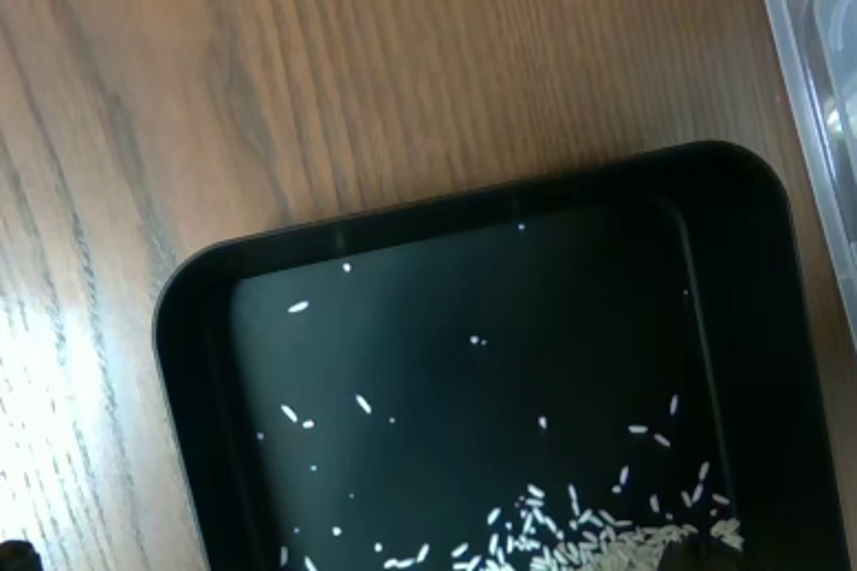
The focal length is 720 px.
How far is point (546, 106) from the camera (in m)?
0.244
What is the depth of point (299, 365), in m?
0.237
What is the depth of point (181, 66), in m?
0.232
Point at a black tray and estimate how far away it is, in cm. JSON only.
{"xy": [616, 269], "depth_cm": 24.5}
